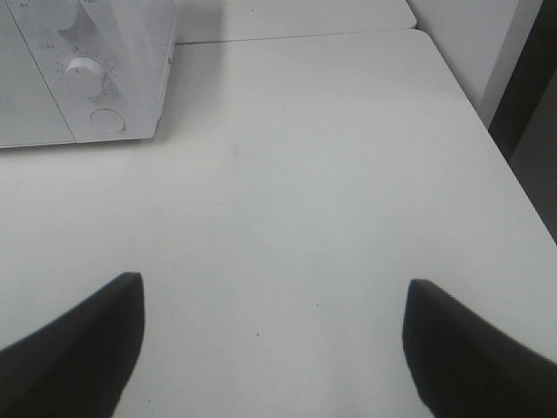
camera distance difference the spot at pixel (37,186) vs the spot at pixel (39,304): 101mm
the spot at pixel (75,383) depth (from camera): 79mm
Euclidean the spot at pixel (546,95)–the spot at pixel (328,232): 510mm
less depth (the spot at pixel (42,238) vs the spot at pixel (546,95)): the spot at pixel (42,238)
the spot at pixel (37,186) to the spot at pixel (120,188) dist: 96mm
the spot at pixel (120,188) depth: 488mm
